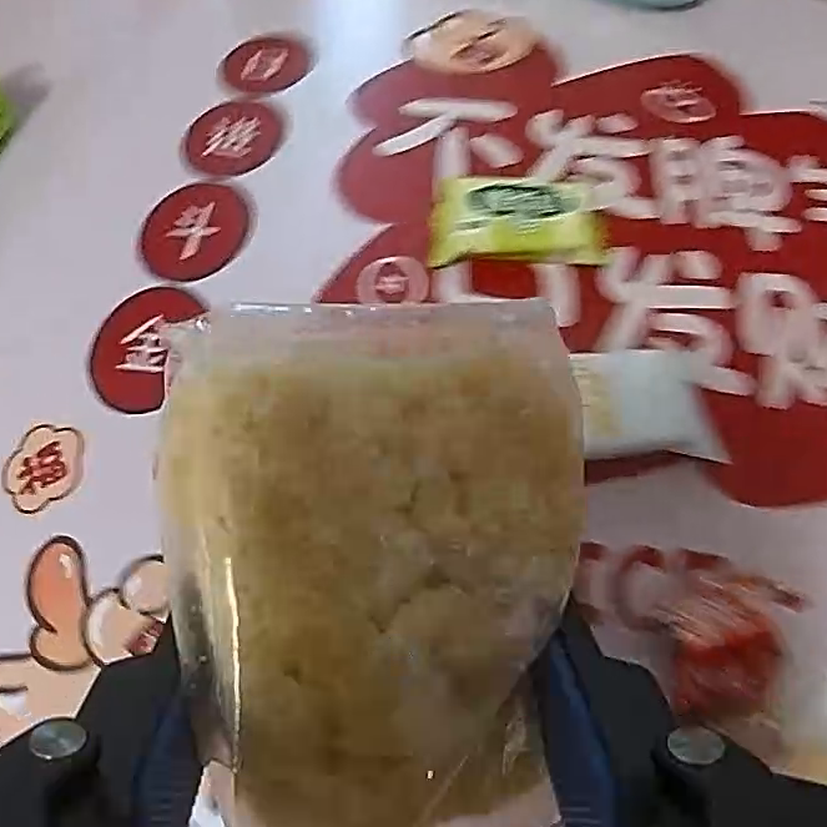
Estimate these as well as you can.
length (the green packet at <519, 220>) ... 7.3cm
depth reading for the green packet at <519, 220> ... 31.2cm
